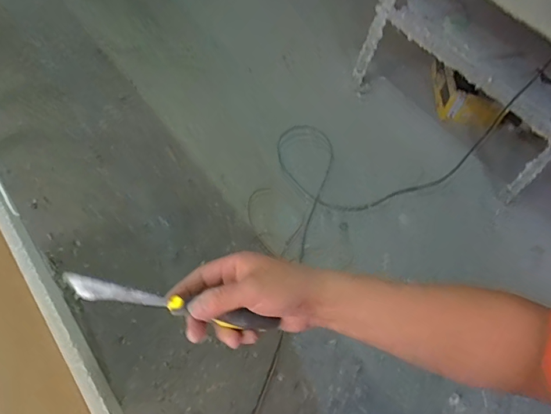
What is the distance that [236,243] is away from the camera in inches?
64.21

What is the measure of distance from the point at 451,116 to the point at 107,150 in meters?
1.758

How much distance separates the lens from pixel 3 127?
1727mm

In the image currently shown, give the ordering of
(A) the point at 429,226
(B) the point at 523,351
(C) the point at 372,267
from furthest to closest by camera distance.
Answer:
(A) the point at 429,226 > (C) the point at 372,267 > (B) the point at 523,351

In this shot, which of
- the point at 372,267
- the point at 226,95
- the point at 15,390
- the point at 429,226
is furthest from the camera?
the point at 226,95

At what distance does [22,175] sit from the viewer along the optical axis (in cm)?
162.4

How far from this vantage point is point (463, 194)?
1961 millimetres

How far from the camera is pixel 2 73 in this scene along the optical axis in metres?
1.972

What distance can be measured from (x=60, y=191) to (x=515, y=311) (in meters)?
1.688

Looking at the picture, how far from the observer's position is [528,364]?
1.173ft

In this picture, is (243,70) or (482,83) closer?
(482,83)

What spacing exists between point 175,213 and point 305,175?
639mm

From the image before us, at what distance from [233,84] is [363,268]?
1233 millimetres

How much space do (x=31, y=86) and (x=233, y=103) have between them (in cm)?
97.4

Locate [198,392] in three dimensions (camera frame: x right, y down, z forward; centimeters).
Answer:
(-24.7, 59.5, 129.3)

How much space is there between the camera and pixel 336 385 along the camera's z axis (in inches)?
53.49

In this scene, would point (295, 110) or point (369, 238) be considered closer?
point (369, 238)

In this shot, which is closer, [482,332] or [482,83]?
[482,332]

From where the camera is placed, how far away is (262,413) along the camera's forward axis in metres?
1.307

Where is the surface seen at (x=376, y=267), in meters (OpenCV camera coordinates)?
(0.431, 0.256, 1.715)

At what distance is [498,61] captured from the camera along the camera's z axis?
1.665 m

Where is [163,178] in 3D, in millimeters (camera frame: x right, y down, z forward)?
(-486, -122, 1741)

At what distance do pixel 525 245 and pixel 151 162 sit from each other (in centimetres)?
178.6
